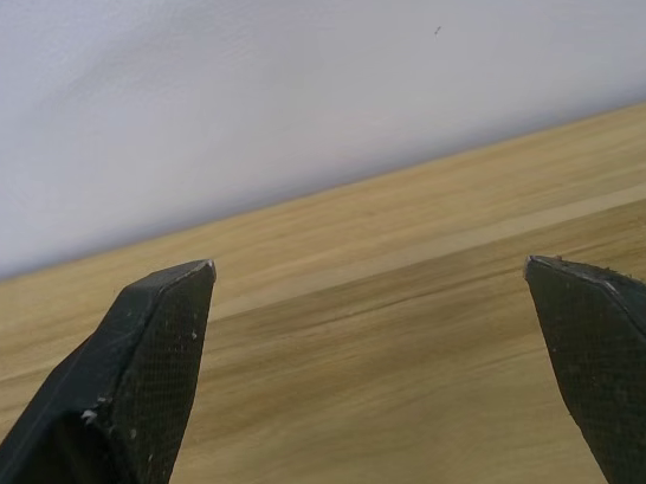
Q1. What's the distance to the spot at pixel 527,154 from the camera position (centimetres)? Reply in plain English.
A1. Looks like 19.7 cm.

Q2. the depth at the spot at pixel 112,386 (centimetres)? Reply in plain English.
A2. It's roughly 6.0 cm from the lens.

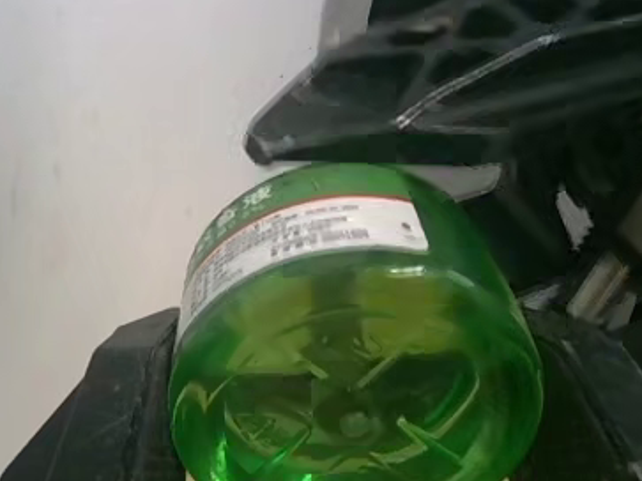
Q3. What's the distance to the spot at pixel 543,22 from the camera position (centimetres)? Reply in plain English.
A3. Looks like 9.8 cm.

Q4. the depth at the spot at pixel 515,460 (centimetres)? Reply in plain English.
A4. It's roughly 7.9 cm from the lens.

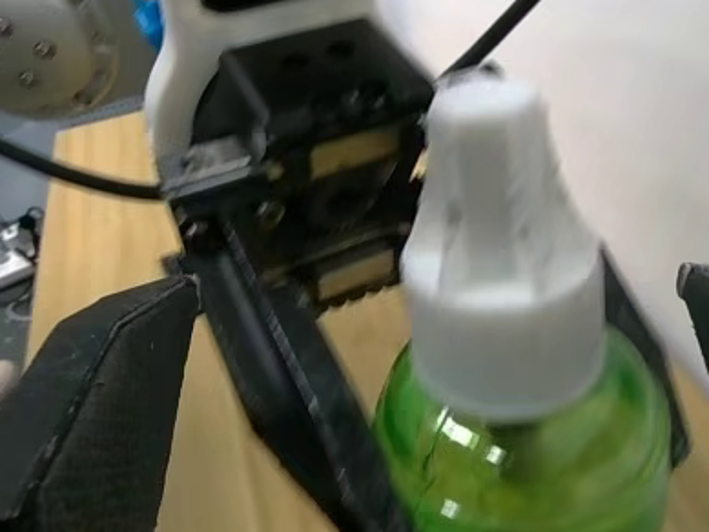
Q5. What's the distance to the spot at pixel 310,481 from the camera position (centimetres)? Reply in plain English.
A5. Looks like 10.6 cm.

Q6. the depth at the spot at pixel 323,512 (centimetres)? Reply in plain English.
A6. It's roughly 10.5 cm from the lens.

